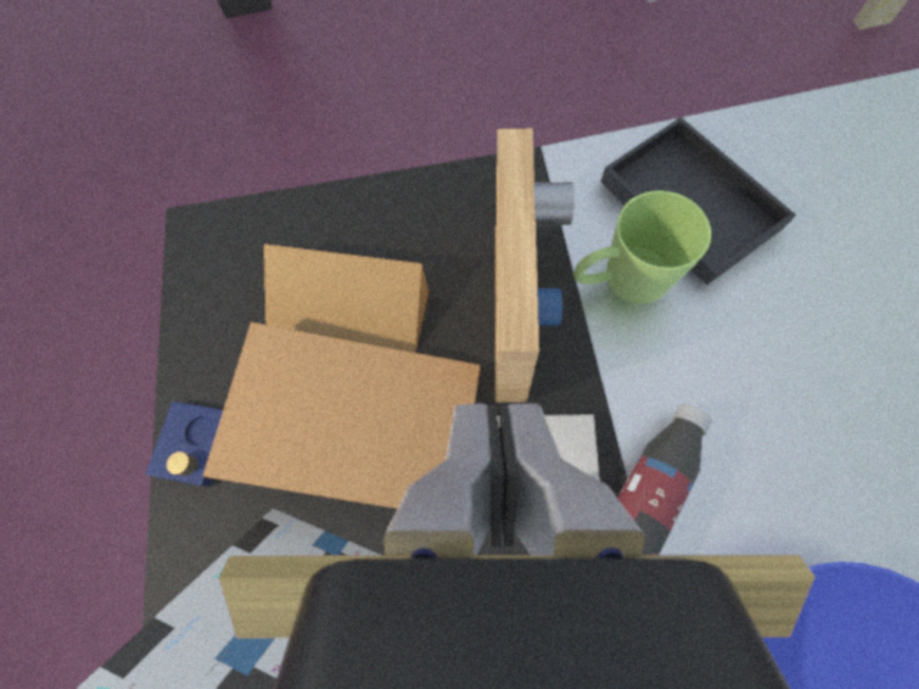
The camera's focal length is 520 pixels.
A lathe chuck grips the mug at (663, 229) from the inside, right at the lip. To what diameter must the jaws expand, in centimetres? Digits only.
8
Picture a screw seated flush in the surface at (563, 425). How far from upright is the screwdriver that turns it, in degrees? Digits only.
0
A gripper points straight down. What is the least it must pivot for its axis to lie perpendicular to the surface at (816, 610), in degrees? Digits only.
31
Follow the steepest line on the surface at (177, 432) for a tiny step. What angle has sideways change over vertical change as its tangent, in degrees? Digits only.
89
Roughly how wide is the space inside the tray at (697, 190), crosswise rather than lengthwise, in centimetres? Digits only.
10
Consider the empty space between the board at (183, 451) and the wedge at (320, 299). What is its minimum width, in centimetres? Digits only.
8
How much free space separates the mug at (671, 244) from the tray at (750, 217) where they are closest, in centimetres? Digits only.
1
